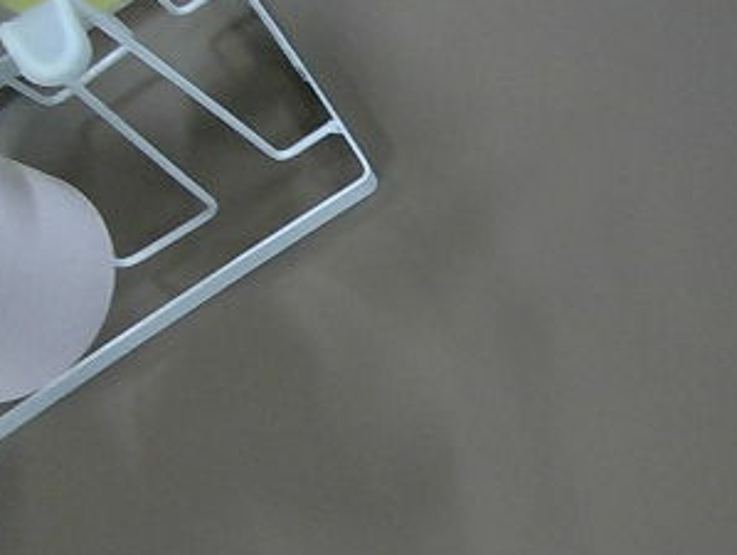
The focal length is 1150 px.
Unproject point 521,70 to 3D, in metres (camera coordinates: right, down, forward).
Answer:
(0.060, -0.082, 0.451)

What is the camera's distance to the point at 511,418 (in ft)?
1.371

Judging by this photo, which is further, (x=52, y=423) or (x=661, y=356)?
(x=52, y=423)

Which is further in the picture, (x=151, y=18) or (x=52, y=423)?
(x=151, y=18)

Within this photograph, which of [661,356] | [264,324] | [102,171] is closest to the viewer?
[661,356]

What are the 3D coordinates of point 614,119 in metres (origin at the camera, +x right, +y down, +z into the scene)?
(0.095, -0.062, 0.437)

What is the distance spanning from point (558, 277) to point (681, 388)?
0.062 meters

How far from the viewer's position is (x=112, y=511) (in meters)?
0.442

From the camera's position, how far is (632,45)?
44.3cm

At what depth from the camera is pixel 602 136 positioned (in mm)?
437

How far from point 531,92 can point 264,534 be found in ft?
0.640

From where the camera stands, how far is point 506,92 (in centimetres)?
45.0

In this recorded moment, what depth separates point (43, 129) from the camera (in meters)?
0.487

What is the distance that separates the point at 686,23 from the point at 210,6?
19.4 centimetres

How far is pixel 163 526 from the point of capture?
0.436 m

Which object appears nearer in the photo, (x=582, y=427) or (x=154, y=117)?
(x=582, y=427)

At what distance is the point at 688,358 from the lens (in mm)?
409

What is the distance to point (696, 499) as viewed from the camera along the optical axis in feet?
1.300

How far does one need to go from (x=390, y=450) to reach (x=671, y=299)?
0.118 metres

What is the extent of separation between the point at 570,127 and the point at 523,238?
48 millimetres

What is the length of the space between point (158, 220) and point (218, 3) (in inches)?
3.71

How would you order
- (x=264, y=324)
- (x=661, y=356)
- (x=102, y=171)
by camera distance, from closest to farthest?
(x=661, y=356) < (x=264, y=324) < (x=102, y=171)

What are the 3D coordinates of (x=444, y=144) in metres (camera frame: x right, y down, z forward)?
(0.030, -0.052, 0.450)
